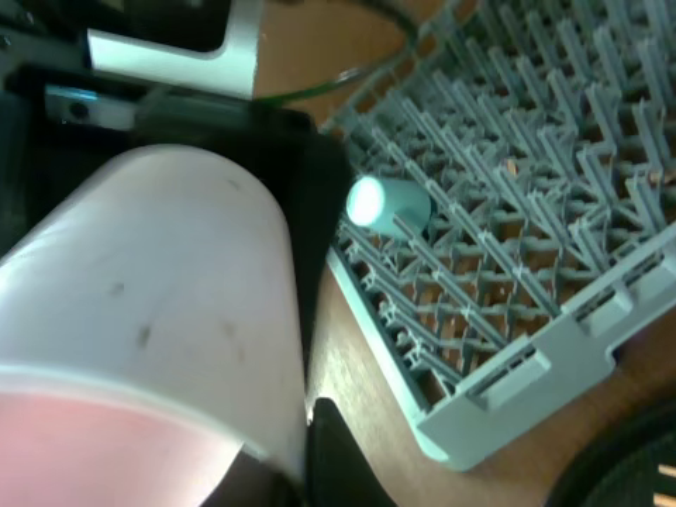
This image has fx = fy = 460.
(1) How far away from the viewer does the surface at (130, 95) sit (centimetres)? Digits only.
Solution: 14.1
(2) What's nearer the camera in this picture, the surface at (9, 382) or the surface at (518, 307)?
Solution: surface at (9, 382)
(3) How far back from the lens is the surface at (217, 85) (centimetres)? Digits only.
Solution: 14.3
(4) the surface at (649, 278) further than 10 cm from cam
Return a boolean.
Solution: true
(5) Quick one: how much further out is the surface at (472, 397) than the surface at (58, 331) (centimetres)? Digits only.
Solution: 29.3
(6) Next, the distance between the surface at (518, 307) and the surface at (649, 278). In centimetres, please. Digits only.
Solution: 11.8
